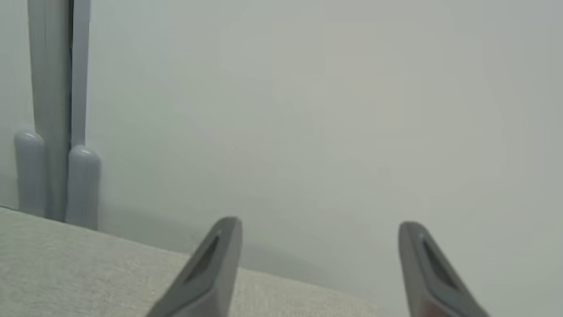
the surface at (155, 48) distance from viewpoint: 49.8 cm.
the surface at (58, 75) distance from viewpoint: 53.1 cm.
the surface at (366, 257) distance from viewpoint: 65.1 cm.
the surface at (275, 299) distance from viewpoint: 33.9 cm.
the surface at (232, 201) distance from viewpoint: 61.2 cm.
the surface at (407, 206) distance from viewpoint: 58.8 cm.
